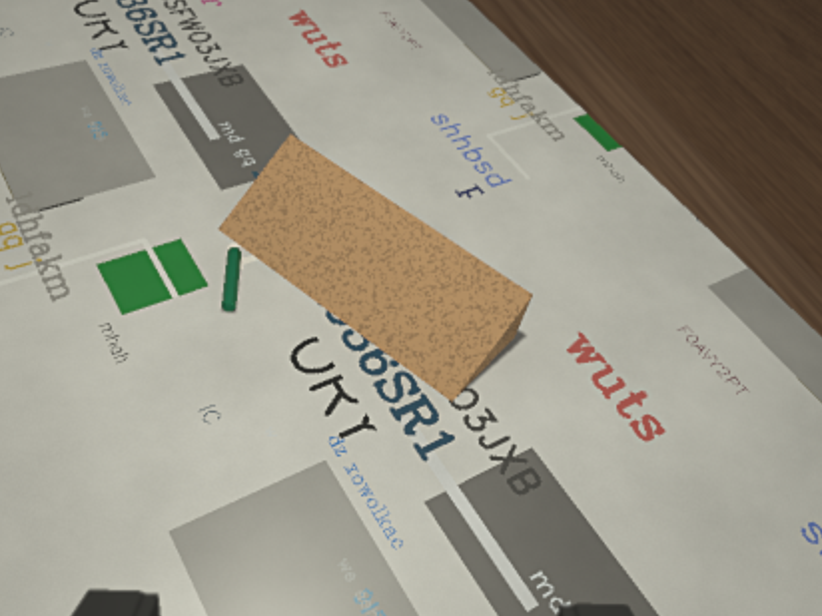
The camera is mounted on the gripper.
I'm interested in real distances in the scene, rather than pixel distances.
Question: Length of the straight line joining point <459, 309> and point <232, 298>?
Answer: 0.106 m

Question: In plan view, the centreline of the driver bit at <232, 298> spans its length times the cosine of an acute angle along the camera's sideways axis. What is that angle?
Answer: 87 deg

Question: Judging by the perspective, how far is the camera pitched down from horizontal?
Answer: 49 deg

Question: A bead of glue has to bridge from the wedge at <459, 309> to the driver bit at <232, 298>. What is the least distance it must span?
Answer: 0.005 m

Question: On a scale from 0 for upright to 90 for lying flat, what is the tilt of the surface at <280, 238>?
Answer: 59 deg

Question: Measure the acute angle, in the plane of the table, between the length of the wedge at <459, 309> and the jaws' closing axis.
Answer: 38 deg

